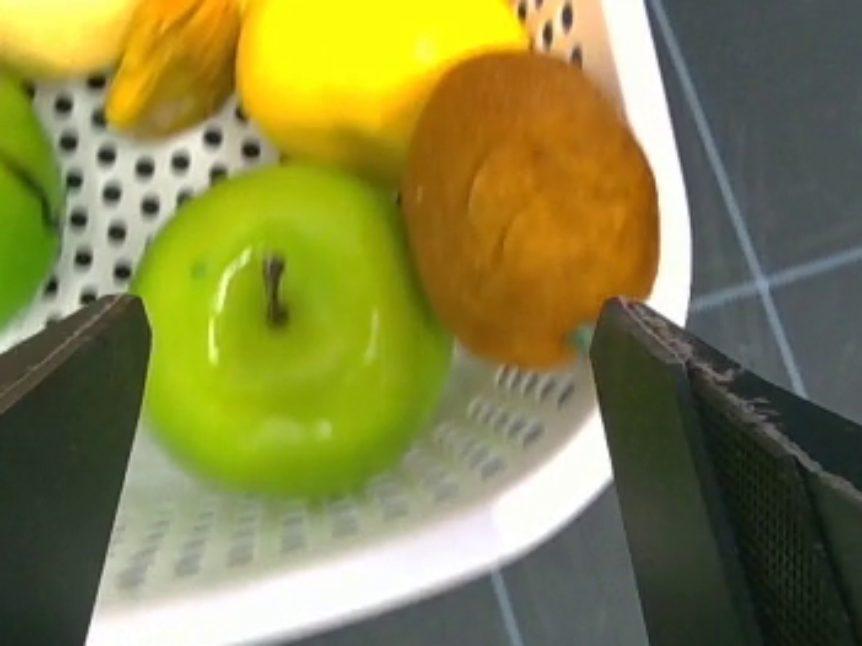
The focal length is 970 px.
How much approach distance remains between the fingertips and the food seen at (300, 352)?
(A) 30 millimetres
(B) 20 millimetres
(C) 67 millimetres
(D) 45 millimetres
A
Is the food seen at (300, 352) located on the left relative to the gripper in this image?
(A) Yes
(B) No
A
